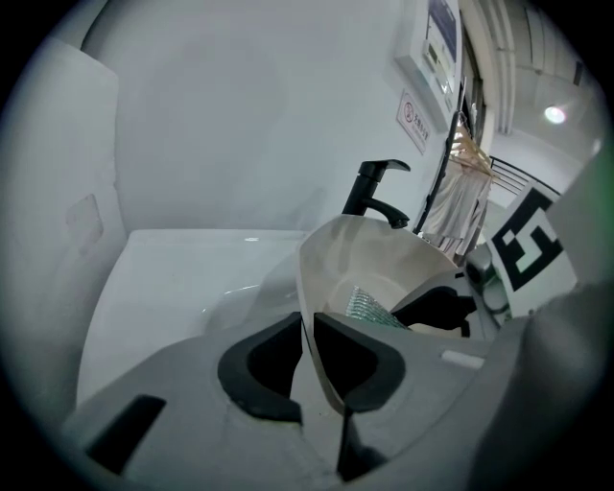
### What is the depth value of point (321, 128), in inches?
The camera is 9.7 inches from point (321, 128).

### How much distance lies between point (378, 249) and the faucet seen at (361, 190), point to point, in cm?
Around 11.1 centimeters, point to point.

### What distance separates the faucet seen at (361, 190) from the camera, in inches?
Close to 8.8 inches.

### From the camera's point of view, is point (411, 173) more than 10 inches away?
yes

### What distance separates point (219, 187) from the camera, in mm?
Roughly 217 millimeters.

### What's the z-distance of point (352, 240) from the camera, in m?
Estimated at 0.234 meters.

